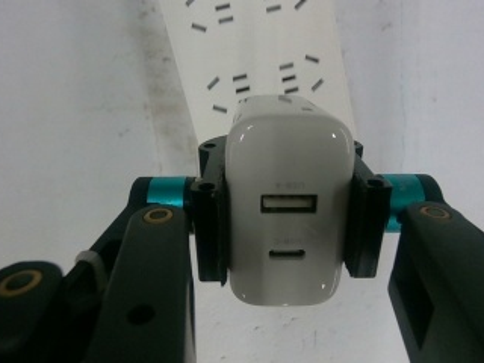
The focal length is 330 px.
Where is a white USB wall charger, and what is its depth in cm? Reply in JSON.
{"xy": [289, 155], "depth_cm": 8.3}
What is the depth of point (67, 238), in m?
0.212
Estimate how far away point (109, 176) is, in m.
0.207
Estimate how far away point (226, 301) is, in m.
0.229
